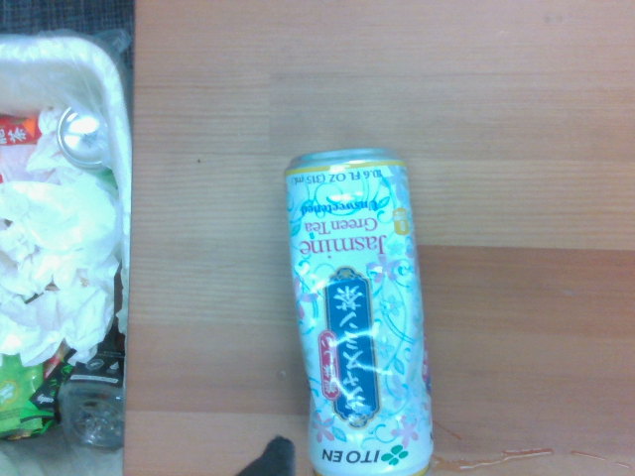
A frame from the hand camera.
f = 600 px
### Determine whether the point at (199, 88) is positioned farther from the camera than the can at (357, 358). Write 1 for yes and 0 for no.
1

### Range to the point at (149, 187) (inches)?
12.0 inches

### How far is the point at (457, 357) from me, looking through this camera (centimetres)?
29.5 centimetres

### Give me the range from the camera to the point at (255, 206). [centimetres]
30.1 centimetres

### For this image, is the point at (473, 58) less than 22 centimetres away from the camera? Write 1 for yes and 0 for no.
0

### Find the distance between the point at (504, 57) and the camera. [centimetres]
30.4 centimetres

